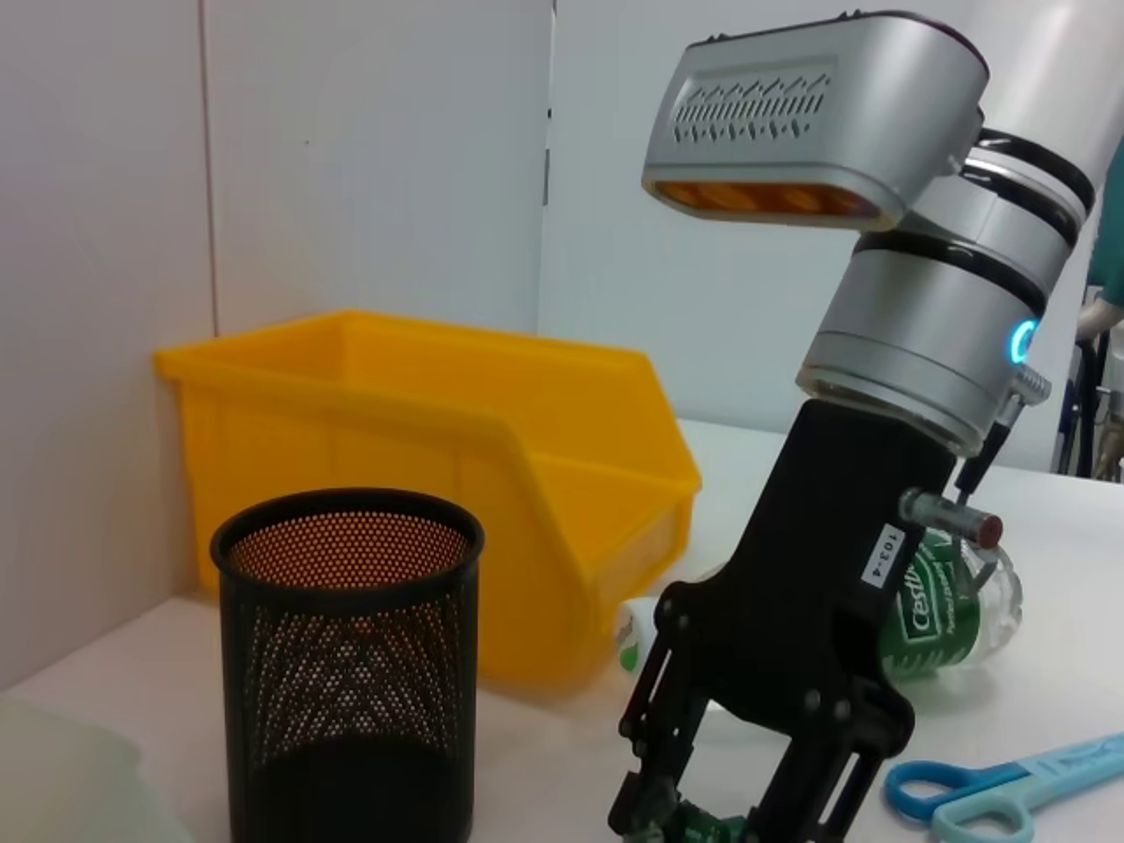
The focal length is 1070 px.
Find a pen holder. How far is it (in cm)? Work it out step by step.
Location: (352, 668)
Edge pixels: (223, 665), (476, 665)
Span in the image = 476 - 223 = 253 px
Real span ≈ 7.6 cm
Distance from the camera = focal length * real span / span in the image = 1070 * 7.6 / 253 = 32.1 cm
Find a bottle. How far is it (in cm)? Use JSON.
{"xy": [942, 596], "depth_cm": 44.0}
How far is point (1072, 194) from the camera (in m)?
0.28
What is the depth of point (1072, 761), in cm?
39.5
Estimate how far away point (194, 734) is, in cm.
40.6
